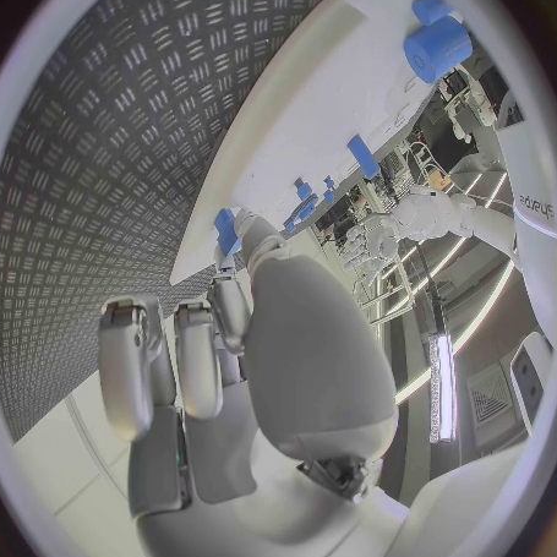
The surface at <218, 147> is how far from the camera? About 0.073 metres from the camera.
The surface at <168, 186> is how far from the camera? About 0.068 metres from the camera.
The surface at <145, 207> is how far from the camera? About 0.065 metres from the camera.
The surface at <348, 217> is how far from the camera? About 1.813 metres from the camera.
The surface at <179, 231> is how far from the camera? About 0.105 metres from the camera.
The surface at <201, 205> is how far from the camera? About 0.093 metres from the camera.
